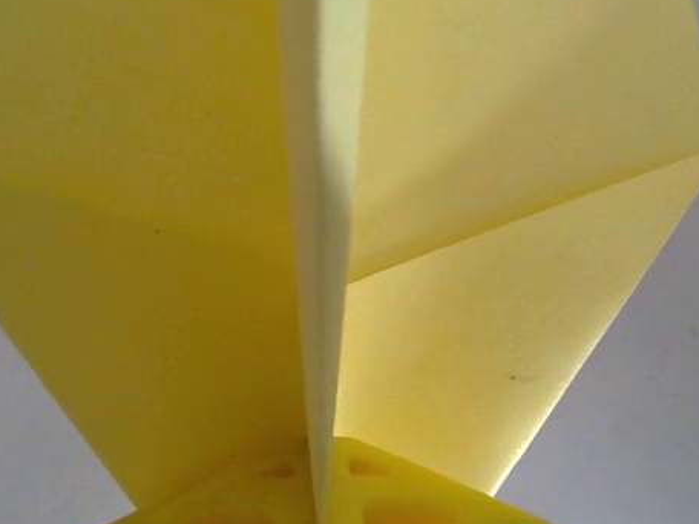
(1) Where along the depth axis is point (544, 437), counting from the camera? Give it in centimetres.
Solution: approximately 14.9 cm
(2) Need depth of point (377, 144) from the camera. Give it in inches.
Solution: approximately 4.5 in
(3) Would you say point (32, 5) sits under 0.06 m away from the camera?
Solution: no
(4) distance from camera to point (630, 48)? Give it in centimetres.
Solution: approximately 13.2 cm
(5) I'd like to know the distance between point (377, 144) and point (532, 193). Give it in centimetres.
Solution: approximately 3.3 cm
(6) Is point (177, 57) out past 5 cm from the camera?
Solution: yes
